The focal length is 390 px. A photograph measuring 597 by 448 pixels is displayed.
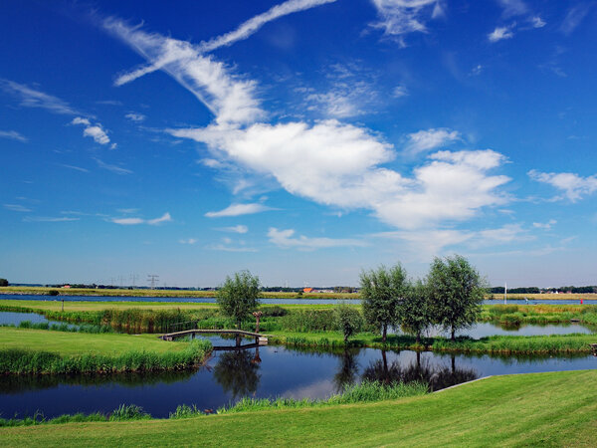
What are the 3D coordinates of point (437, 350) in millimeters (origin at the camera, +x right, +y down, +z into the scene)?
(14931, 13647, 42219)

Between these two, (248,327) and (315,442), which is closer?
(315,442)

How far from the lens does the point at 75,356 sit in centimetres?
2939

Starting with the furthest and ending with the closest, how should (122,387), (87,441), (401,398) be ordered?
(122,387), (401,398), (87,441)

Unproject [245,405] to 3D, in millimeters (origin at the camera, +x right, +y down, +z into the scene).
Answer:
(-2821, 9622, 20797)

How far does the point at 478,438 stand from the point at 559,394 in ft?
27.2

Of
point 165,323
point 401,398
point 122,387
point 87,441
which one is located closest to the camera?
point 87,441

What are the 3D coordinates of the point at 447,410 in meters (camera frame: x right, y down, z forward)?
(6.86, 8.60, 18.09)

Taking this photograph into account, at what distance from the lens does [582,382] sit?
19.5 meters

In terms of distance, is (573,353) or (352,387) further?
(573,353)

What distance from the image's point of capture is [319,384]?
2812cm

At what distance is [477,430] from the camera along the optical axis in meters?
13.1

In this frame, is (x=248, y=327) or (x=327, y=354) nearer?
(x=327, y=354)

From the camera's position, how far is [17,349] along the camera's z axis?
94.5ft

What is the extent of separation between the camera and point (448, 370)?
32.5m

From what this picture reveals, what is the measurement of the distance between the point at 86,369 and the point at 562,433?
29.4m

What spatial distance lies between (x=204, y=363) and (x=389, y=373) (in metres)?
16.0

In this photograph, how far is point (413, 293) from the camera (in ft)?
153

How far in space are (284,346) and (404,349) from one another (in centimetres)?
1348

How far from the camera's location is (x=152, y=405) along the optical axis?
2238cm

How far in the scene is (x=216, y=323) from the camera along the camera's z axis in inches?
2315

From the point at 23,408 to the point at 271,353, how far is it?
23.6 meters

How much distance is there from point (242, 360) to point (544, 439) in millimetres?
29771
